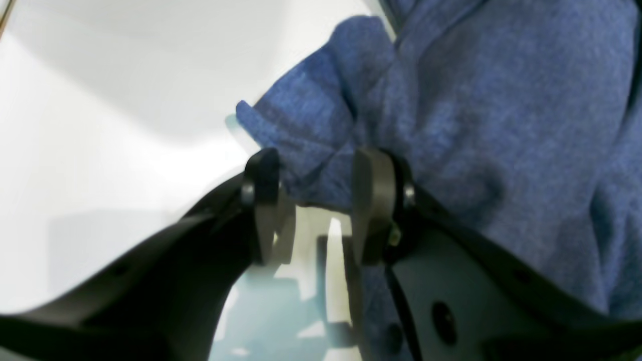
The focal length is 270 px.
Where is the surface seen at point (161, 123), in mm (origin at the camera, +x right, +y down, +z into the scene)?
(-77, -28, 127)

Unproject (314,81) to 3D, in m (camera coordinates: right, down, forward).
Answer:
(-0.006, -0.047, 0.125)

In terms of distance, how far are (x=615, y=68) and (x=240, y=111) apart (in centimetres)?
16.4

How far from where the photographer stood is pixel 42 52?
0.394 ft

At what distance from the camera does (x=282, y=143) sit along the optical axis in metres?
0.122

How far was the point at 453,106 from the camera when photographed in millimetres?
116

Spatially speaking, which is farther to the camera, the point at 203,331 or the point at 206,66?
the point at 206,66

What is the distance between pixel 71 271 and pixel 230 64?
0.117 meters

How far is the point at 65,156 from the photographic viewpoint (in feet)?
0.388

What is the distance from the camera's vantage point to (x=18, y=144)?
0.115 metres

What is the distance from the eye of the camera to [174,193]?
125 millimetres

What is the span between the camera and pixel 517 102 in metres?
0.115

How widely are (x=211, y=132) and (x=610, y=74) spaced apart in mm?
179

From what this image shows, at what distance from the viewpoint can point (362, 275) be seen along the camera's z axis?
135 millimetres

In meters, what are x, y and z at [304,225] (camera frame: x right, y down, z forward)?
(-0.011, 0.021, 0.135)

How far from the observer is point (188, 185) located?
12.7 centimetres

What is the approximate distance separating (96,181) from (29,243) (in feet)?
0.118

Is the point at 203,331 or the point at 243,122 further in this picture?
the point at 243,122

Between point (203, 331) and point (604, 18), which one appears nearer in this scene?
point (203, 331)

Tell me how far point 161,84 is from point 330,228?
0.350 ft

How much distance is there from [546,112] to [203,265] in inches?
5.62
